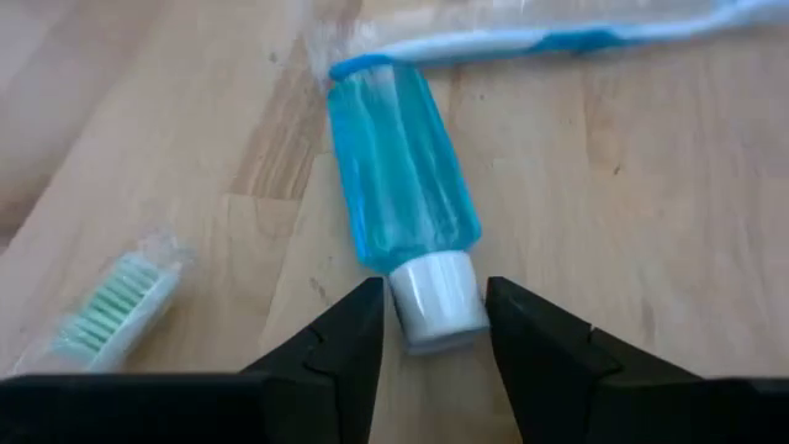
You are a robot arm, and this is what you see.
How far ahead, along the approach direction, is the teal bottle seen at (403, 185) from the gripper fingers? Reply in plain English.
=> 0.6 inches along the approach axis.
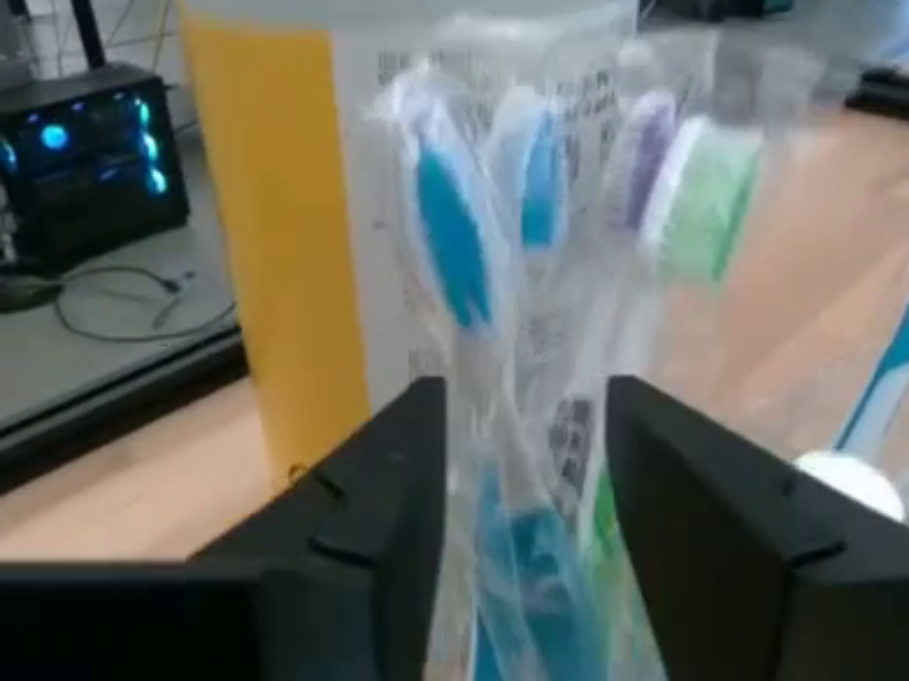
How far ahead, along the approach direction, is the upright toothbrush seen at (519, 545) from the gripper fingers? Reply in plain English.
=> 0.4 inches along the approach axis.
